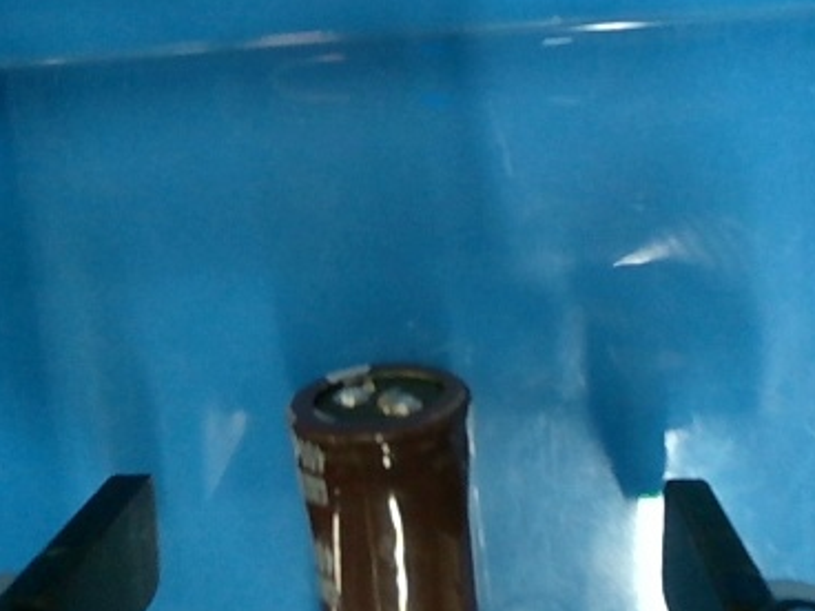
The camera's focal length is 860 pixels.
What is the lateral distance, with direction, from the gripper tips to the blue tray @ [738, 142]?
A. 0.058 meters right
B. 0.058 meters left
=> A.
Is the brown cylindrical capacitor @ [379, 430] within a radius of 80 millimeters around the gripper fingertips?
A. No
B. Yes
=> B.
